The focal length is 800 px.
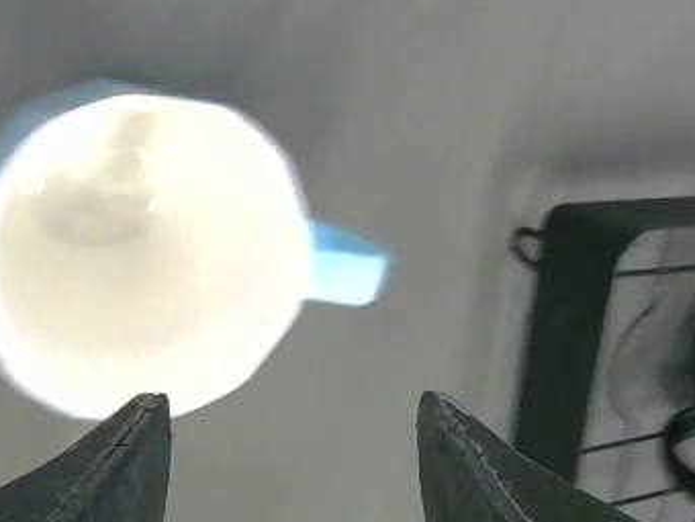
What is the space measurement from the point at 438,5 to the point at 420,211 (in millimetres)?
84

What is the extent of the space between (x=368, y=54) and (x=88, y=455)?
24.4 centimetres

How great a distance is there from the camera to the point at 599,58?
0.366 meters

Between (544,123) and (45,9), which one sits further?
(544,123)

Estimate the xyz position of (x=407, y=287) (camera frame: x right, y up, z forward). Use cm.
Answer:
(2.6, -1.2, 35.7)

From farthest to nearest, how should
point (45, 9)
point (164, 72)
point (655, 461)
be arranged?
1. point (655, 461)
2. point (164, 72)
3. point (45, 9)

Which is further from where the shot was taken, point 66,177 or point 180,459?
point 180,459

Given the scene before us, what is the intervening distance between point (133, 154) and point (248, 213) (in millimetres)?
109

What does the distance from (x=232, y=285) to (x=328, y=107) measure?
5.36 inches

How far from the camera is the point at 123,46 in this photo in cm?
28.2

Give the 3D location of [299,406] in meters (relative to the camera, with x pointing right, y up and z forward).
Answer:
(-0.022, -0.065, 0.351)

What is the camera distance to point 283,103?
1.022 ft

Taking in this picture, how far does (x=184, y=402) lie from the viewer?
206 mm

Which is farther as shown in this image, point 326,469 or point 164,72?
point 326,469

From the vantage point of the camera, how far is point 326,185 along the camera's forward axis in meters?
0.328

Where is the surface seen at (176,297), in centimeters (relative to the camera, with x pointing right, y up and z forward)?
(-4.3, -0.9, 19.8)

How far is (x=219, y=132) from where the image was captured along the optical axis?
0.191 m

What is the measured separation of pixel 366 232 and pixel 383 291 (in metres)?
0.029

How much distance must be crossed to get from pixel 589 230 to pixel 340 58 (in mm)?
121

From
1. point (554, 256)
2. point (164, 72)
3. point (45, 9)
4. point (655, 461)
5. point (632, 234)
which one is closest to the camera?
point (45, 9)

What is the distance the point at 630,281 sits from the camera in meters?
0.386

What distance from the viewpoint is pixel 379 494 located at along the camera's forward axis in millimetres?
383

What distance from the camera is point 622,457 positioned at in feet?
1.371
